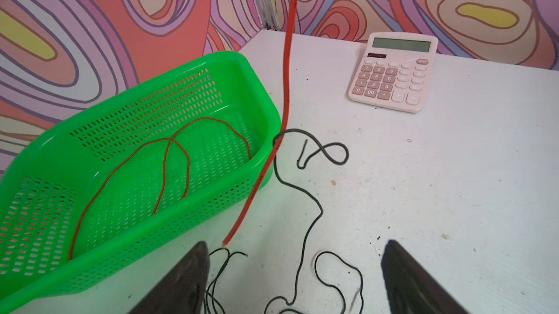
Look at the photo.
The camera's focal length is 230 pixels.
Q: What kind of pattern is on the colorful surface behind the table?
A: Swirling, wavy multicolored shapes
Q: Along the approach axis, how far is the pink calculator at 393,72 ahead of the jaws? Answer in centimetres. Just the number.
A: 32.5
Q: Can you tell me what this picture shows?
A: A white tabletop holds a green plastic basket, a pale pink calculator and some red and black cords, with a colorful swirly pattern behind and dark gripper tips at the bottom edge.
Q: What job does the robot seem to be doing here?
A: Sorting cords into a basket
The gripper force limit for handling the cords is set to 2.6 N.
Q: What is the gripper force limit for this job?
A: The gripper force limit is 2.6 N.
